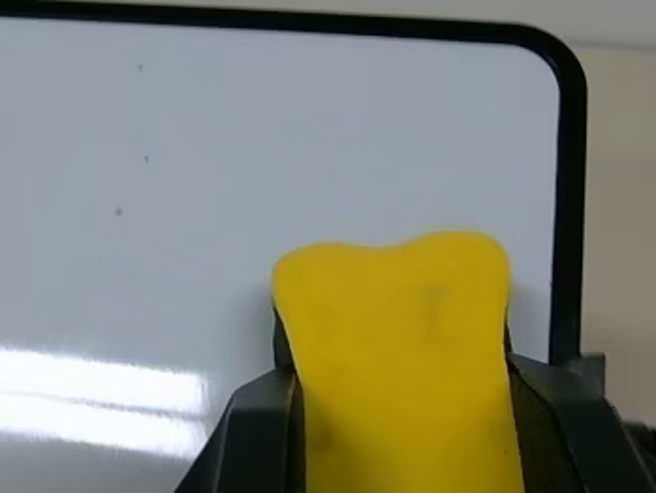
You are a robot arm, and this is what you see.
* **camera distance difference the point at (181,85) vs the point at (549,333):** 0.022 m
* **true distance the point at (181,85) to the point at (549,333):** 0.078 m
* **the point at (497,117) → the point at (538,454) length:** 0.066 m
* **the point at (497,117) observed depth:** 0.130 m
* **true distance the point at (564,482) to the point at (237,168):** 0.078 m
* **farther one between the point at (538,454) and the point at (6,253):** the point at (6,253)
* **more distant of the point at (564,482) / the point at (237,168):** the point at (237,168)
